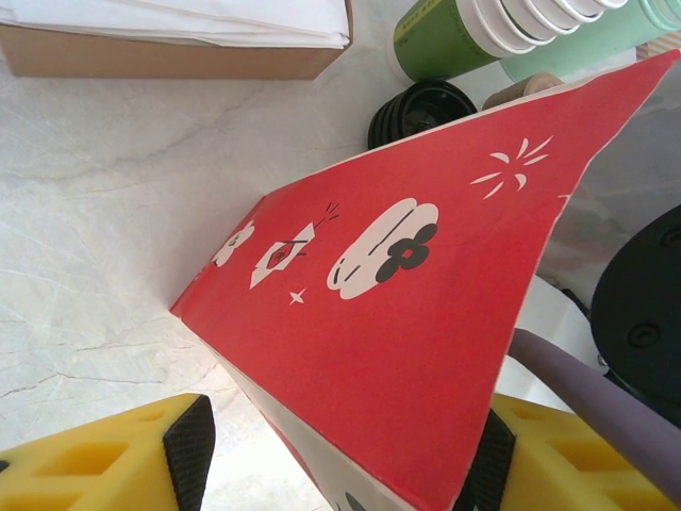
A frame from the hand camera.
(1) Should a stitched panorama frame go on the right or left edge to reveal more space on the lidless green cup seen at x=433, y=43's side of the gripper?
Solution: right
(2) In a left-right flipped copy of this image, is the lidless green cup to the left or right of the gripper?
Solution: left
